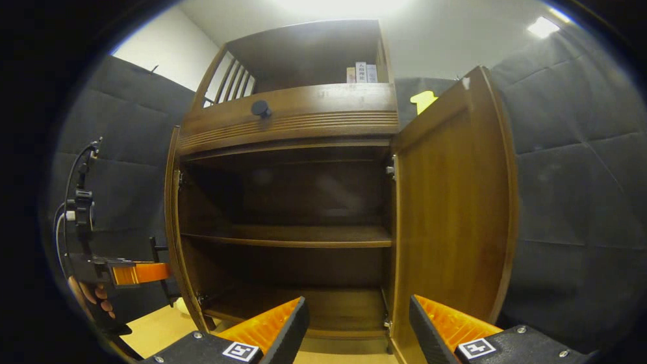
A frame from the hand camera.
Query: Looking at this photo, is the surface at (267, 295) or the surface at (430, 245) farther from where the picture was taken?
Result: surface at (267, 295)
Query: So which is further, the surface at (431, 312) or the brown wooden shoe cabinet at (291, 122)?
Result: brown wooden shoe cabinet at (291, 122)
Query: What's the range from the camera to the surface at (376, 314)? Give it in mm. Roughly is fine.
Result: 478
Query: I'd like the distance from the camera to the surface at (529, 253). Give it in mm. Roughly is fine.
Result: 408
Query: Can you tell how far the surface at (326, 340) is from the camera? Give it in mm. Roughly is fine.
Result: 465
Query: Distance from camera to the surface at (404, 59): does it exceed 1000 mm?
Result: Yes
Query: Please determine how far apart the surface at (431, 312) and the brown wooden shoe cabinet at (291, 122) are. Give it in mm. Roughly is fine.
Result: 429
